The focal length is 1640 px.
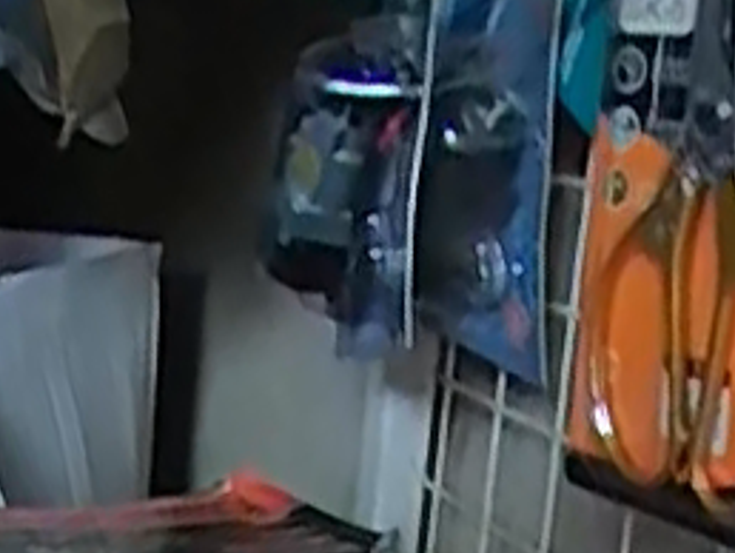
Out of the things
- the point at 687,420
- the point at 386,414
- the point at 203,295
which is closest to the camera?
the point at 687,420

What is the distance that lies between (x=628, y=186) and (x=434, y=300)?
208 mm

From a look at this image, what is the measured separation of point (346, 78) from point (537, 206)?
9.8 centimetres

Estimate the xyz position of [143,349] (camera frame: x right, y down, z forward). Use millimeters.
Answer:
(-139, 45, 1010)

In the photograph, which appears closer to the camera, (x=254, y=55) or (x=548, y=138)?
(x=548, y=138)

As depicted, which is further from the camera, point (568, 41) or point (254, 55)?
point (254, 55)

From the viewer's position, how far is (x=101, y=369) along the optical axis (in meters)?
0.986

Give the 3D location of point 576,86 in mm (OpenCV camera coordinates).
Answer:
(82, -74, 652)

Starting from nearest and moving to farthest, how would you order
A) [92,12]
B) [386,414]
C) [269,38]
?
1. [92,12]
2. [386,414]
3. [269,38]

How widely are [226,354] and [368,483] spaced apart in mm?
314

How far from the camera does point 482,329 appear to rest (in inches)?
28.46

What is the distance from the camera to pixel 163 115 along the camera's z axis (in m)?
0.927

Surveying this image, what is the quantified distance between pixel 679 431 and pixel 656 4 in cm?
13.4

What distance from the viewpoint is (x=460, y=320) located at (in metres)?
0.727

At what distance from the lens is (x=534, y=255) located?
682mm

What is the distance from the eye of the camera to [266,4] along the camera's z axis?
0.843m

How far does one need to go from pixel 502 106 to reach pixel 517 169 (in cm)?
4.9

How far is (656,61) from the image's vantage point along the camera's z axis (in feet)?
1.726

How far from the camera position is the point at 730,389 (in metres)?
0.499

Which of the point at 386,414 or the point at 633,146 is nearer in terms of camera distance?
the point at 633,146

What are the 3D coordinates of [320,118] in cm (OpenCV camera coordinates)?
(-1.8, -6.2, 64.0)

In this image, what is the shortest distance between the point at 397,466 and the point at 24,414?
0.264 meters

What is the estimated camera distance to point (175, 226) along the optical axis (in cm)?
109.8
